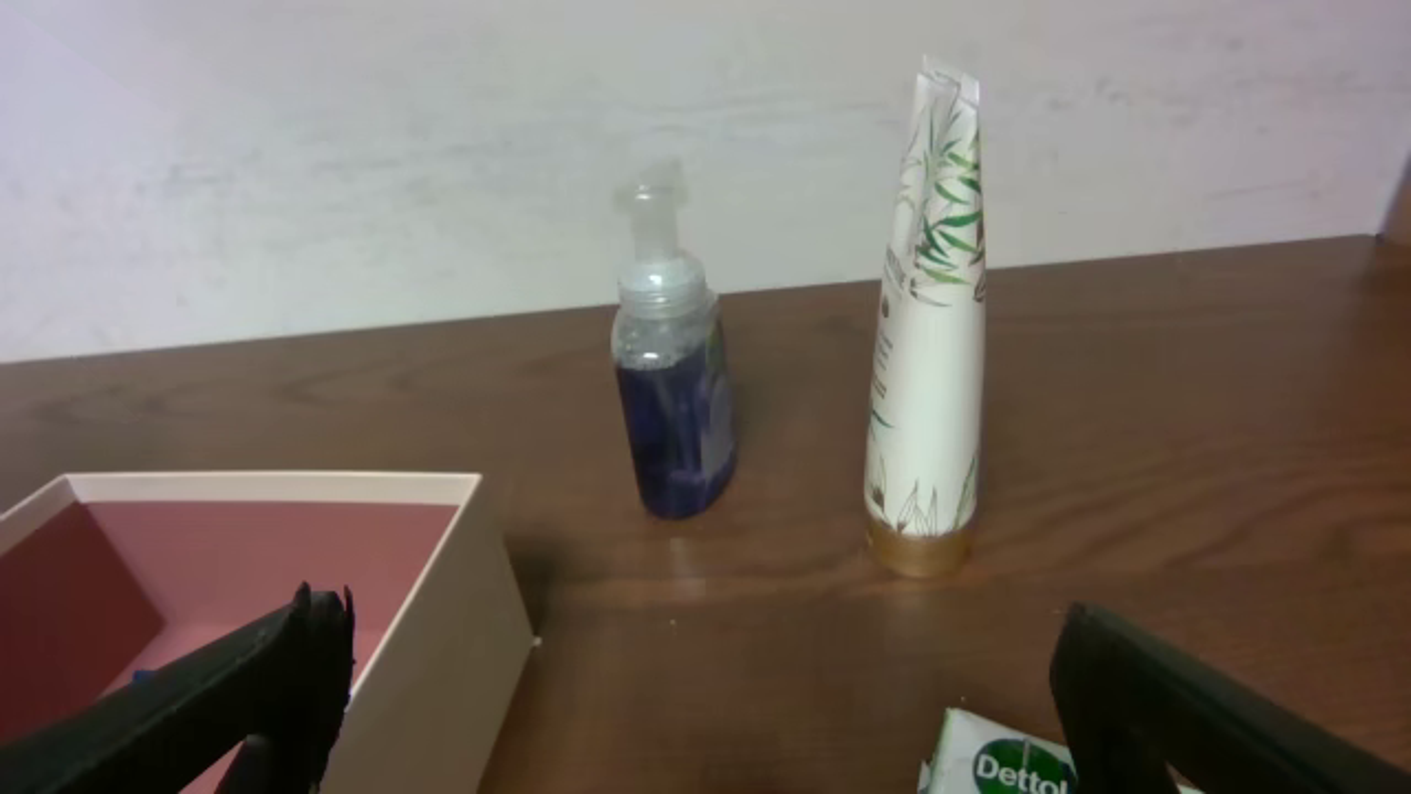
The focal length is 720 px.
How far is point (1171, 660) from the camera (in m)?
0.075
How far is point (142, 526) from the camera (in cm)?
29.4
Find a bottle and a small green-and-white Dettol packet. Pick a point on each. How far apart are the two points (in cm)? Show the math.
Bottle: at (669, 340), depth ≈ 32.6 cm
Small green-and-white Dettol packet: at (993, 759), depth ≈ 21.6 cm
Gap across the image ≈ 17.0 cm
Depth gap = 32.6 - 21.6 = 11.0 cm
Straight-line distance = sqrt(gap across the image^2 + depth gap^2) = sqrt(17.0^2 + 11.0^2) = 20.2 cm
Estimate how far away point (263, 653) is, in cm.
7.7
